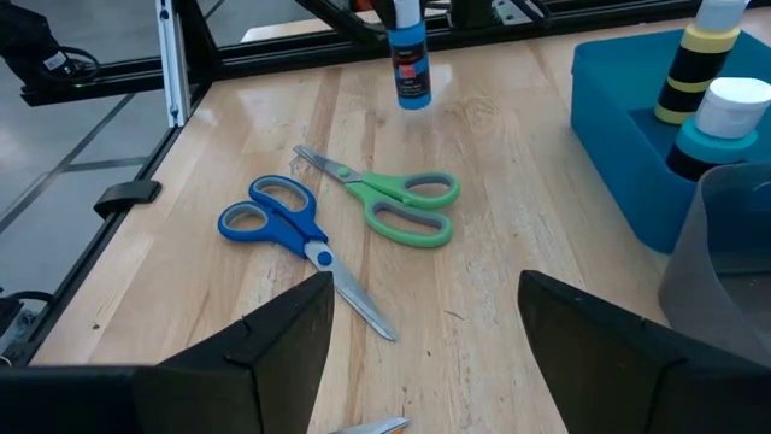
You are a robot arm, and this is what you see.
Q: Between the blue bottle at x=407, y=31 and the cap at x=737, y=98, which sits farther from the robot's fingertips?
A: the blue bottle
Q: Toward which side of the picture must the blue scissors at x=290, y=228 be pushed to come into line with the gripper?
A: right
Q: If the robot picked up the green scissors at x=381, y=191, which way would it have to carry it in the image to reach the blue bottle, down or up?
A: up
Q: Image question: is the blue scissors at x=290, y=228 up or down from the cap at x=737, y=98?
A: down
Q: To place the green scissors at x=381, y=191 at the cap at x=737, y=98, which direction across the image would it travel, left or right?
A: right
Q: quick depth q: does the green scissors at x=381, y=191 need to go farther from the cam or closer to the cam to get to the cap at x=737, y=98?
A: closer
